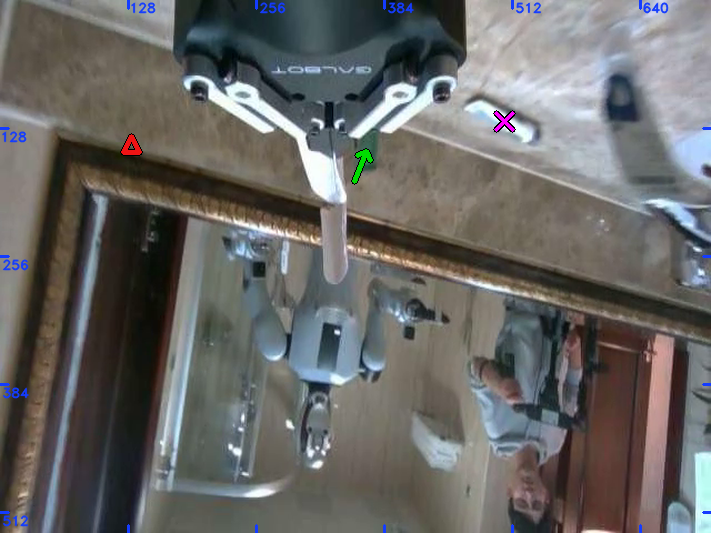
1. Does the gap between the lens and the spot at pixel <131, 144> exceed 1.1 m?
No.
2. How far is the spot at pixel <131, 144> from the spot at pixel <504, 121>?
~0.527 m.
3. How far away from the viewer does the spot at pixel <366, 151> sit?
~0.483 m.
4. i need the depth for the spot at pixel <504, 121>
~0.500 m.
